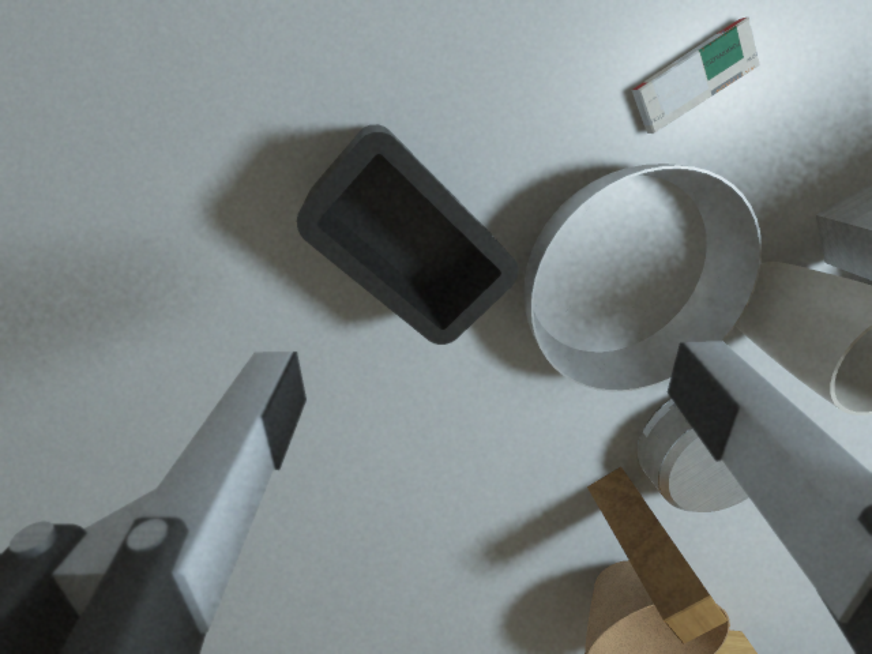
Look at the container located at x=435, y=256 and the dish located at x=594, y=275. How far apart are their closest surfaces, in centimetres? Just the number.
1.4
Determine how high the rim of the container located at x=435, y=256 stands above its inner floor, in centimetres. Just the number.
3.7
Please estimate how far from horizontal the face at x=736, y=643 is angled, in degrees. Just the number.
90
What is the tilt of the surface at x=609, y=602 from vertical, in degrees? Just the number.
30
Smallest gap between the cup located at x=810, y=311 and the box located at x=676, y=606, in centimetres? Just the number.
11.3
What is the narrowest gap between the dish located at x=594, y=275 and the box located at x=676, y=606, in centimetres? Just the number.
9.0
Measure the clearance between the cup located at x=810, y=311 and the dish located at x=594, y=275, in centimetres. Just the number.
1.3
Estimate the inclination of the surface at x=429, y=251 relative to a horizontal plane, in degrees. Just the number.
0
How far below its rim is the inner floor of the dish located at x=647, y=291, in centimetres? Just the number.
3.0
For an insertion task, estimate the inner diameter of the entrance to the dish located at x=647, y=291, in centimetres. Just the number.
11.8
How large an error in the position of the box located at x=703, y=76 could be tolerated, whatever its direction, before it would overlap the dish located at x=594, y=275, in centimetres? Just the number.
1.5
